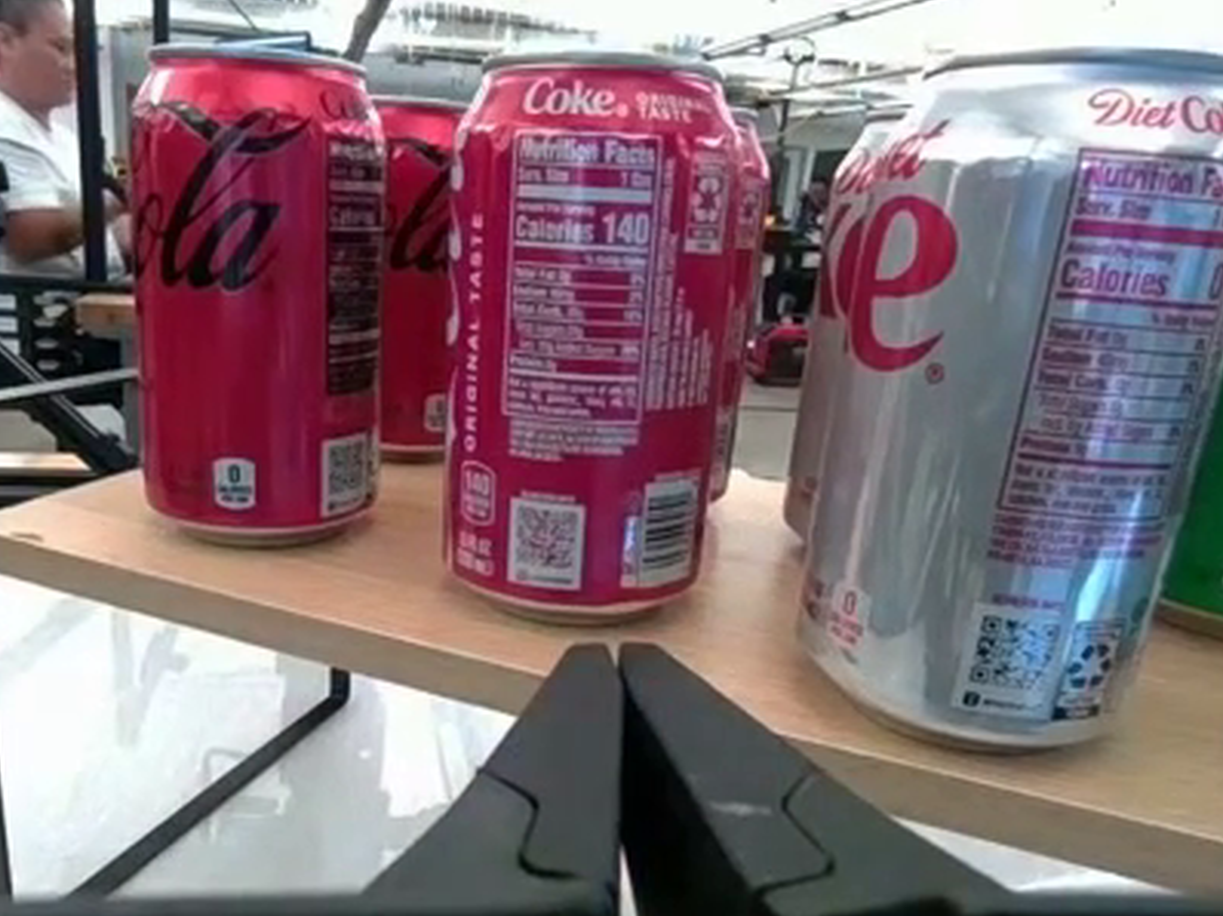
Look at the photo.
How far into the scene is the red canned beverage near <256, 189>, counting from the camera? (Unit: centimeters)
Close to 23.4 centimeters.
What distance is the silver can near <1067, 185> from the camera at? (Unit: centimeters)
That's 15.5 centimeters.
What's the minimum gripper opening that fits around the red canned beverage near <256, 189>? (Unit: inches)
2.4 inches
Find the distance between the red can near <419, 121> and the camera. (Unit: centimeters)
It's roughly 32.6 centimeters from the lens.
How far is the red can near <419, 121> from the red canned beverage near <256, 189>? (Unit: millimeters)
Around 111 millimeters, point to point.
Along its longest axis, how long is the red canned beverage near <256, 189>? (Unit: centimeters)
It's about 12.0 centimeters long.
